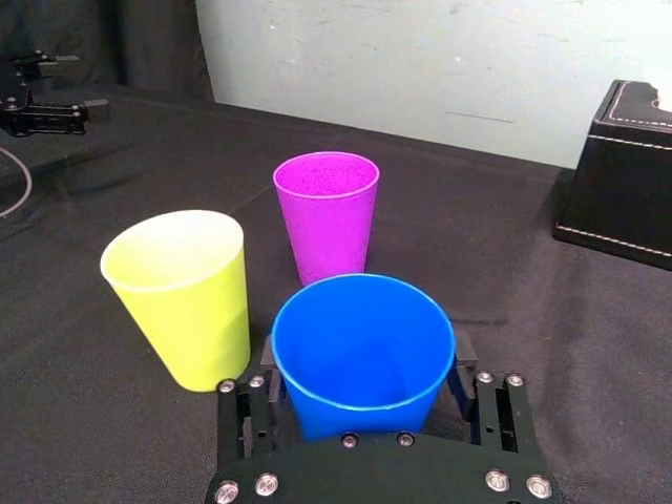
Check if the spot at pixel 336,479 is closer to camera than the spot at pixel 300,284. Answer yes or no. Yes
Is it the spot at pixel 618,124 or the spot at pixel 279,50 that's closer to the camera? The spot at pixel 618,124
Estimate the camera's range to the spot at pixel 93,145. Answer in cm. 52.3 cm
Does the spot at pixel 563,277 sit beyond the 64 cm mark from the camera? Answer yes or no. No
